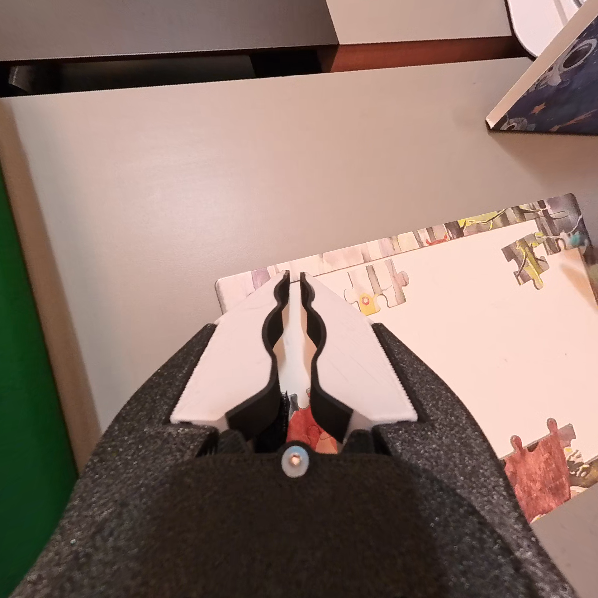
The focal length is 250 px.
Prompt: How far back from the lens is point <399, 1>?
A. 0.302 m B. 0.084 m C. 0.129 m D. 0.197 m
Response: D

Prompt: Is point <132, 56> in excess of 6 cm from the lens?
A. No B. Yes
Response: B

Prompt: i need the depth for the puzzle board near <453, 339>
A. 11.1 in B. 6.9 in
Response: B

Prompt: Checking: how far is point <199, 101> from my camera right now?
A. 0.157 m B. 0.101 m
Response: A

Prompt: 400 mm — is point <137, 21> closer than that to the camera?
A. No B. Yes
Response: B

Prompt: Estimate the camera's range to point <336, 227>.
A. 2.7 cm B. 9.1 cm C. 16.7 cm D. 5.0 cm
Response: C

